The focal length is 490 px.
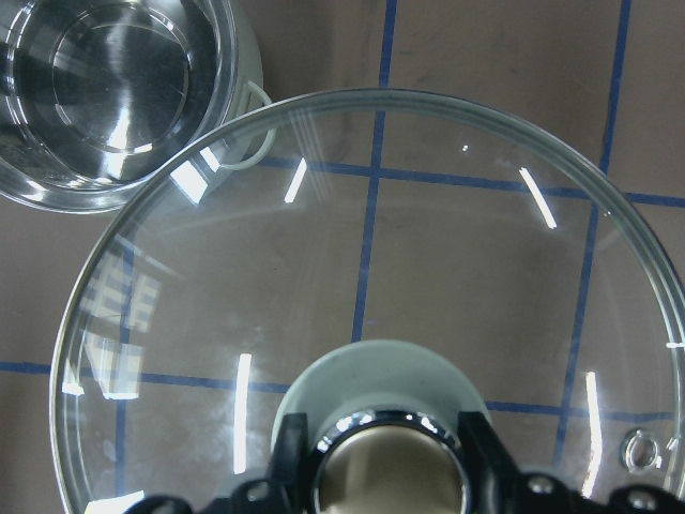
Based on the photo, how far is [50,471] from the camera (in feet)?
1.740

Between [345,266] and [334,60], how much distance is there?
0.671 ft

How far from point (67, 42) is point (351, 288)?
0.346m

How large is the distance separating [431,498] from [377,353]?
0.143 ft

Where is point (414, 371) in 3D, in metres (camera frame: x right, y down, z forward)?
(0.020, 0.036, 0.151)

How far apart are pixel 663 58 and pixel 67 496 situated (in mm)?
603

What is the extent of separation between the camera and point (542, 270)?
0.513m

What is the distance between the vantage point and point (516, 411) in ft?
1.750

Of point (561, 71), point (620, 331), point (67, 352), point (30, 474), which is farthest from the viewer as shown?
point (30, 474)

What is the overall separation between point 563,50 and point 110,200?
0.445 meters

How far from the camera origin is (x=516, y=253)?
51.2 centimetres

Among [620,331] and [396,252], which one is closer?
[620,331]

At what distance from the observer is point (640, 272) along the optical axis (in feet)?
0.621

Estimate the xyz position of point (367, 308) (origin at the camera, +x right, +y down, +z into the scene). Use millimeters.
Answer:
(19, 57, 509)

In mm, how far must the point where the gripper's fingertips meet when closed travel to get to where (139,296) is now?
122

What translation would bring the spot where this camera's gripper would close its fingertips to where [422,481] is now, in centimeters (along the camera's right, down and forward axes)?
(0.8, -0.3, -3.5)

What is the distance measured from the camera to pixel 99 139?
0.451 metres

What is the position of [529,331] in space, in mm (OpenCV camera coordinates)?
(191, 82, 523)

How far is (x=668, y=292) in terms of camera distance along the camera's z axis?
18.5 centimetres

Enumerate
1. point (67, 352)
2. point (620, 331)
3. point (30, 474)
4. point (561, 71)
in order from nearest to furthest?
point (67, 352), point (620, 331), point (561, 71), point (30, 474)

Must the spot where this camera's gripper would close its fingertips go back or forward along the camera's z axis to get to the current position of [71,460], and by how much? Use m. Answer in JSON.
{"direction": "forward", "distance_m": 0.026}

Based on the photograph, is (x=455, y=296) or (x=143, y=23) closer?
(x=143, y=23)

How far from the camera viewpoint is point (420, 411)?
13.5cm

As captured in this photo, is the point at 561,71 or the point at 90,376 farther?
the point at 561,71

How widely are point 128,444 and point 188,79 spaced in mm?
337

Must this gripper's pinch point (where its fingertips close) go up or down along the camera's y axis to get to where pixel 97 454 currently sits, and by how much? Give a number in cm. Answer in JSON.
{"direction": "down", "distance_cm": 1.9}

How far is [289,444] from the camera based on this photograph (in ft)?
0.437
